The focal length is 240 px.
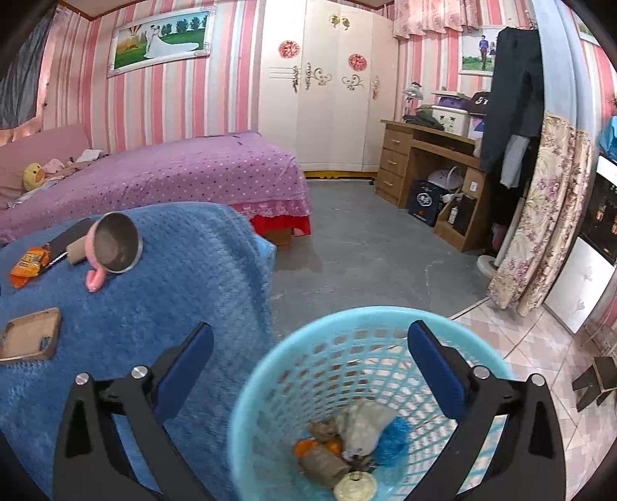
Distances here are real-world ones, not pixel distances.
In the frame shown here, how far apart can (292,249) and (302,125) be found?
1.54 meters

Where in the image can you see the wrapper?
(30,266)

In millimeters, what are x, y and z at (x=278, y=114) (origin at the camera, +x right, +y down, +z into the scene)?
(-302, -1339, 2001)

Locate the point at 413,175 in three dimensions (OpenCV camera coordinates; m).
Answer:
(0.864, -0.648, 1.768)

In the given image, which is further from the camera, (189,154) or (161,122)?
(161,122)

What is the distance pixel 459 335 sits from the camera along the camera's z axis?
0.20 meters

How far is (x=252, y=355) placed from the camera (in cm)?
22.4

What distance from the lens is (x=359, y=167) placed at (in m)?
2.57

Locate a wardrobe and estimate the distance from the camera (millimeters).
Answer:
[328,85], 1978 millimeters

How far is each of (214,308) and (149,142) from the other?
2964 mm

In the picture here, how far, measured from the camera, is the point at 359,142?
242.2 cm

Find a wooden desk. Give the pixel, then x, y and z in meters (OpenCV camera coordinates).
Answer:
(432,162), at (1.027, -0.758, 1.695)

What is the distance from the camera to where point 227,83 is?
6.926 ft

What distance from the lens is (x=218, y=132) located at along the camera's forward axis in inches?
94.58

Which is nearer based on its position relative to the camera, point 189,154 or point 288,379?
point 288,379

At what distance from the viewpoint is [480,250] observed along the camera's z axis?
4.521 feet

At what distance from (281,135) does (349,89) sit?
90.7cm

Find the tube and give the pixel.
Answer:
(77, 251)

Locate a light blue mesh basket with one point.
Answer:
(278, 370)

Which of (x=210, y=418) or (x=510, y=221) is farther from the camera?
(x=510, y=221)

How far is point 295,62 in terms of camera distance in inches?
68.87

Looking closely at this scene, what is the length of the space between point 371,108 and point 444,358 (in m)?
2.79
